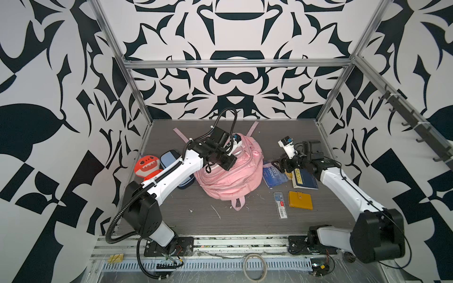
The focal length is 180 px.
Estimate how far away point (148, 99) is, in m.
1.17
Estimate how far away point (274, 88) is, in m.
1.12
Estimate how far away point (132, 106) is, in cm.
108.1
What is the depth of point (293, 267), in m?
0.71
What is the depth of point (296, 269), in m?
0.70
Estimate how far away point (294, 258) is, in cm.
72.9
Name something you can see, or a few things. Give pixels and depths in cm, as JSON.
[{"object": "black hook rail", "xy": [398, 103], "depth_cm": 66.4}, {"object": "clear pen refill box", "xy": [280, 204], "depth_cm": 85.5}, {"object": "roll of clear tape", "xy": [262, 278], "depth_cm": 67.0}, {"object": "yellow tape piece", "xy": [115, 258], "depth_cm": 71.4}]
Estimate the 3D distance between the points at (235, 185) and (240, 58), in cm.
65.9
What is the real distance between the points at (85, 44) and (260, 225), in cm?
106.2
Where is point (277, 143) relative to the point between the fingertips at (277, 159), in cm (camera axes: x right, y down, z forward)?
-1.6, -7.6, -6.9
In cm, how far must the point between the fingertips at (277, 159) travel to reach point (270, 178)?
14.3
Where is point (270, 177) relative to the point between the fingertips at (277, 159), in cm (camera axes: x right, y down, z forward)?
-0.9, 10.8, 9.4
